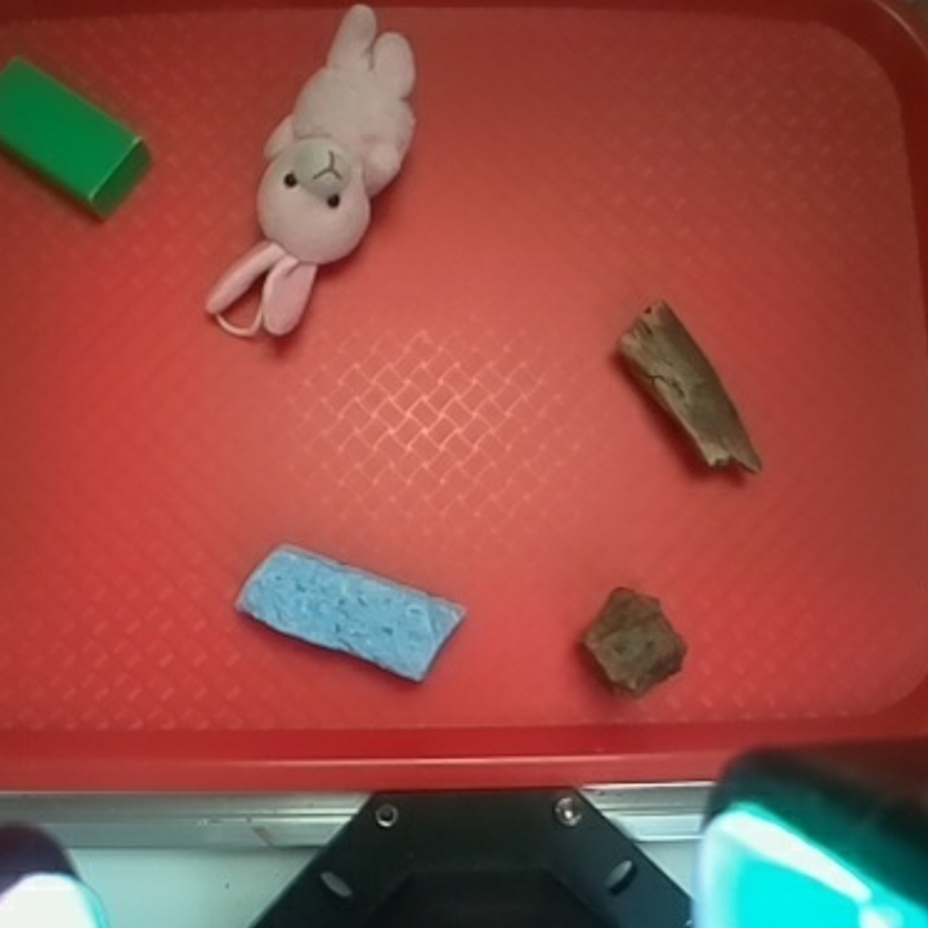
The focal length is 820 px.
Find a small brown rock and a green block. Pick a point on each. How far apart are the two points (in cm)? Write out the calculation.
Small brown rock: pixel (633, 638), depth ≈ 27.0 cm
Green block: pixel (58, 135), depth ≈ 27.3 cm
Gap in the image plane ≈ 26.0 cm
Depth gap = 27.3 - 27.0 = 0.3 cm
Straight-line distance = √(gap in the image plane² + depth gap²) = √(26.0² + 0.3²) = 26.0 cm
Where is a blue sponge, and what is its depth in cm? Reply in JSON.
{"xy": [349, 613], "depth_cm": 27.0}
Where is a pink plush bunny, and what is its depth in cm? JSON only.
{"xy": [319, 182], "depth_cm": 26.2}
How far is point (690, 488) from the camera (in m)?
0.286
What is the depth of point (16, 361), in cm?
28.3
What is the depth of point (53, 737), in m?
0.273
